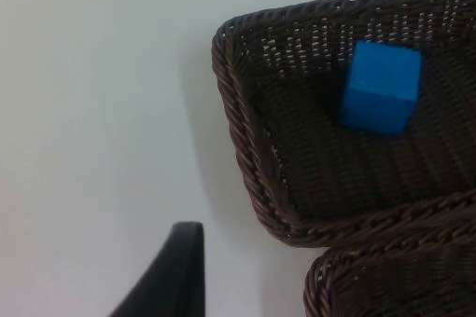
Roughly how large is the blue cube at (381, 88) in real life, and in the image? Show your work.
Physical size ~ 6.9 cm
Opposite edges: (373, 132), (390, 46)
Apparent size = sqrt((390 - 373)**2 + (132 - 46)**2) = 88 px
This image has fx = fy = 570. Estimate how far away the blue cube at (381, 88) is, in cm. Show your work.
Distance from the camera = focal length * physical size / apparent size = 570 * 6.9 / 88 = 44.7 cm
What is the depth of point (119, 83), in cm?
50.0
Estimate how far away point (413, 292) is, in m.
0.400
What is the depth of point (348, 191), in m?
0.437
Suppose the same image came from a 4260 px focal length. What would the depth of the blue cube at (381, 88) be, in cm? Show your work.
Distance from the camera = focal length * physical size / apparent size = 4260 * 6.9 / 88 = 334.0 cm
